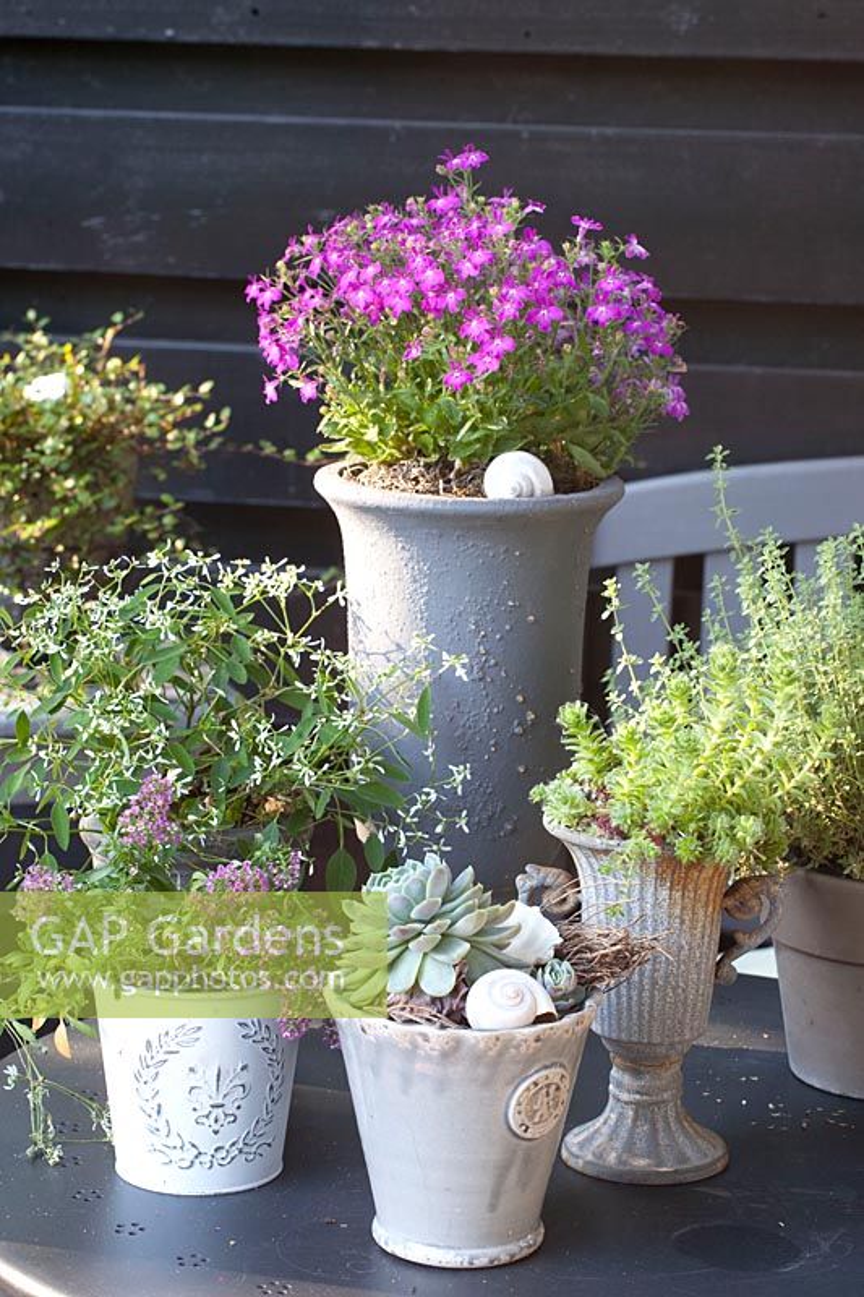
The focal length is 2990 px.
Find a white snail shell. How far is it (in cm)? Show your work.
Position in the image: (506, 1001)
Endpoints: (466, 1002), (551, 999)
Apparent span = √((551 − 466)² + (1002 − 999)²) = 85 px
True span ≈ 4.8 cm
Distance from the camera = focal length × true span ÷ apparent span = 2990 × 4.8 ÷ 85 = 168.8 cm
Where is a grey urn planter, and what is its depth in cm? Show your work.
Position in the image: (483, 621)
Endpoints: (444, 498), (529, 858)
Apparent span = √((529 − 444)² + (858 − 498)²) = 370 px
True span ≈ 24.8 cm
Distance from the camera = focal length × true span ÷ apparent span = 2990 × 24.8 ÷ 370 = 200.4 cm
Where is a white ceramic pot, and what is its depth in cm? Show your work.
Position in the image: (462, 1132)
Endpoints: (440, 1265), (479, 1031)
Apparent span = √((479 − 440)² + (1265 − 1031)²) = 237 px
True span ≈ 13.2 cm
Distance from the camera = focal length × true span ÷ apparent span = 2990 × 13.2 ÷ 237 = 166.5 cm
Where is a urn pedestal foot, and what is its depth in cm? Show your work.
Position in the image: (645, 1130)
Endpoints: (571, 1130), (723, 1142)
Apparent span = √((723 − 571)² + (1142 − 1130)²) = 152 px
True span ≈ 9.2 cm
Distance from the camera = focal length × true span ÷ apparent span = 2990 × 9.2 ÷ 152 = 181.0 cm
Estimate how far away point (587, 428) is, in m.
2.03
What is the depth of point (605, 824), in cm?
176.4
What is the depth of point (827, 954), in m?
1.91
